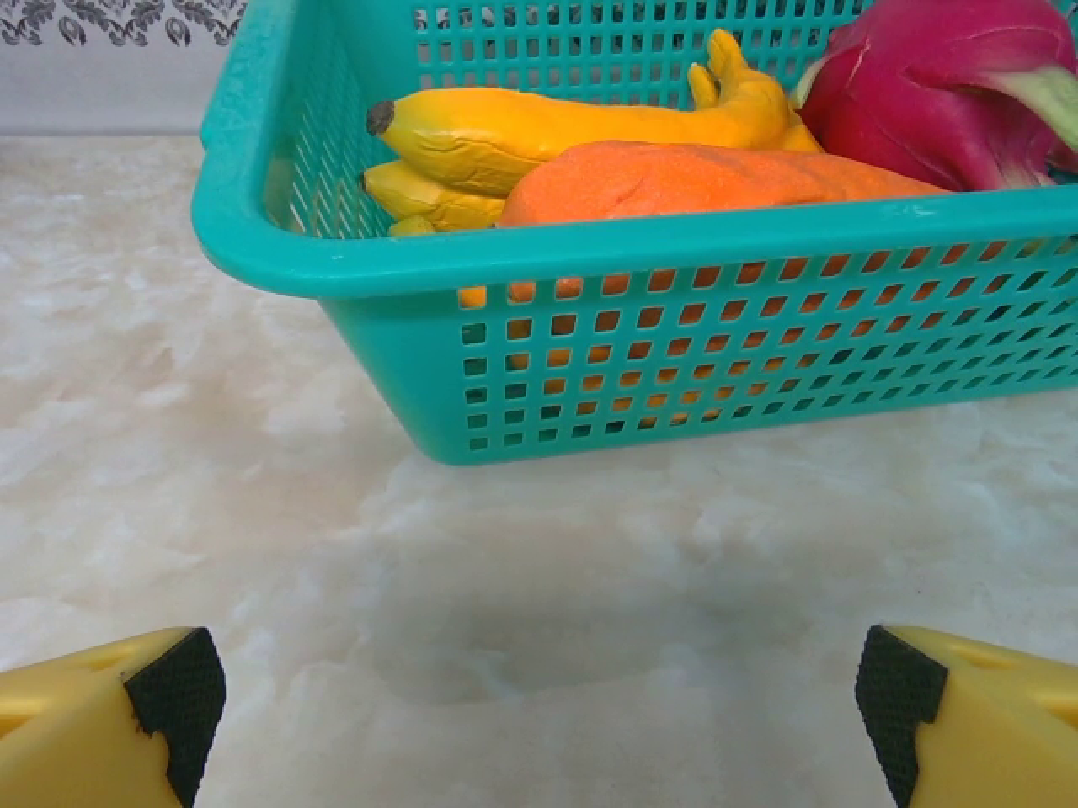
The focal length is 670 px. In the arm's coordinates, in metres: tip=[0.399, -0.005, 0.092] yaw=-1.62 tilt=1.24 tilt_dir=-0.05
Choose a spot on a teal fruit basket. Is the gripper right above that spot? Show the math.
Teal fruit basket: pixel (713, 324)
Where the gripper would land: below the picture
Gap right in the picture ≈ 0.045 m
Gap up in the picture ≈ 0.091 m
Picture right, in the arm's axes = (cos(yaw), sin(yaw)) = (cos(-1.62), sin(-1.62)) = (-0.049, -0.999)
Picture up, in the arm's axes = (-sin(yaw), cos(yaw)) = (0.999, -0.049)
Move = gap right × picture right + gap up × picture up = 0.045 × (-0.049, -0.999) + 0.091 × (0.999, -0.049) = (0.089, -0.049) m
Target = tip + move = (0.399, -0.005) + (0.089, -0.049) = (0.488, -0.054) m
Distance to move = √(0.089² + (-0.049)²) = 0.102 m
Lined up (within 0.02 m)? 0.102 ≥ 0.02, so no
